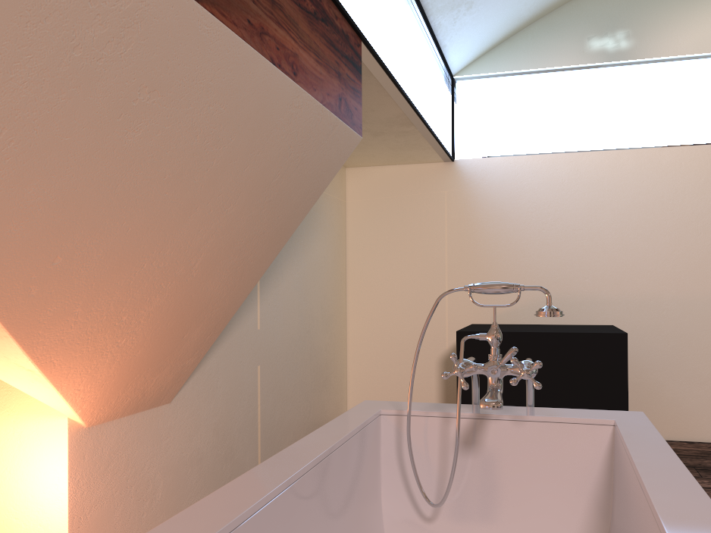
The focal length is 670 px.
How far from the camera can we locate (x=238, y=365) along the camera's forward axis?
127 inches

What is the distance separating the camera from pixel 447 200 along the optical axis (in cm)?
481

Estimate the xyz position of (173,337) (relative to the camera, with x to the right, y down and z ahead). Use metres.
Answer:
(-0.61, 0.24, 2.25)

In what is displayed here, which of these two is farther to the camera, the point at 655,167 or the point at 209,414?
the point at 655,167

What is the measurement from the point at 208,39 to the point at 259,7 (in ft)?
0.85

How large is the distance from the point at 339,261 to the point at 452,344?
3.30ft

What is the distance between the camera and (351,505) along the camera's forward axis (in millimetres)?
1589

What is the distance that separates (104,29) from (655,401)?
4221mm

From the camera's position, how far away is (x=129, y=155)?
144 centimetres

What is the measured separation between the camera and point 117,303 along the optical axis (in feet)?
5.91

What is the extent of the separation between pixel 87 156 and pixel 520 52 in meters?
4.02

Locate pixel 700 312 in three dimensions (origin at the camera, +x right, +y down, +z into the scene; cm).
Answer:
(223, 30, 433)

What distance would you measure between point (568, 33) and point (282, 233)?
3.20m

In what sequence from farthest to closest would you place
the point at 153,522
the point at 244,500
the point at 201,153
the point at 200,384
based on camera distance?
the point at 200,384 > the point at 153,522 > the point at 201,153 > the point at 244,500

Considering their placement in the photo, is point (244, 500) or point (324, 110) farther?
point (324, 110)

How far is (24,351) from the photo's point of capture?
1598mm

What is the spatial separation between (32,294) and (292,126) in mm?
854

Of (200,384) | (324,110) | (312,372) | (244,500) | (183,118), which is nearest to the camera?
(244,500)

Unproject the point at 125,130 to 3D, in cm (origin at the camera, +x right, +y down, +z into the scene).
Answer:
(-47, -28, 138)

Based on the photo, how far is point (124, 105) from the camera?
1333 millimetres

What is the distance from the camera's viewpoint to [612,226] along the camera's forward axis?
4.50 m

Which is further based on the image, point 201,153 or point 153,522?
point 153,522

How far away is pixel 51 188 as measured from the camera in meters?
1.31
